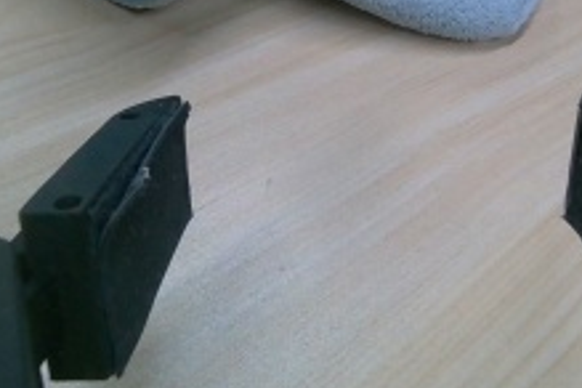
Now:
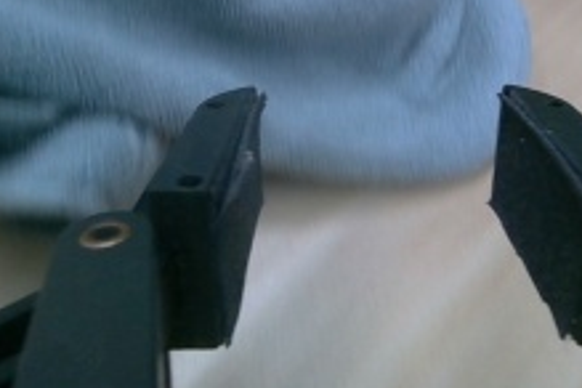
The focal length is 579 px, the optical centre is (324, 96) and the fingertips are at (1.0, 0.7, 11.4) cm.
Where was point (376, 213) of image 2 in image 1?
[401, 49]
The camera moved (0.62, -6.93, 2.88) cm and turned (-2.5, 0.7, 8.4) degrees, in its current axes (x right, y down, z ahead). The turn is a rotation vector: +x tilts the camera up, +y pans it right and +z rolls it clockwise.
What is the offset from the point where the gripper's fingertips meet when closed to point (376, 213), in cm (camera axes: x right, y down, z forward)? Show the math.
In image 1: (401, 49)
Lens distortion: small
Corrected for the turn = (401, 49) rotated by (2.5, -0.7, -8.4) degrees = (385, 13)
Shift in y = 13 - 213 = -200 px
Pixels from centre = 13 - 96 = -83 px
Depth = (focal length × move down - pixels from centre × move ahead) / shift = (579 × (-6.93) - (-83) × 2.88) / (-200) = (-4012.47 - (-239.04)) / (-200) = -3773.43 / (-200) = 18.9 cm
Right of the camera = (x - centre x) × depth / focal length = (376 - 324) × 18.9 / 579 = 1.7 cm
Down from the camera = (y - centre y) × depth / focal length = (213 - 96) × 18.9 / 579 = 3.8 cm
Offset = (right, down, depth) - fingertips = (1.7, 3.8, 18.9) - (1.0, 0.7, 11.4) = (0.7, 3.1, 7.5) cm
Between the fingers? no
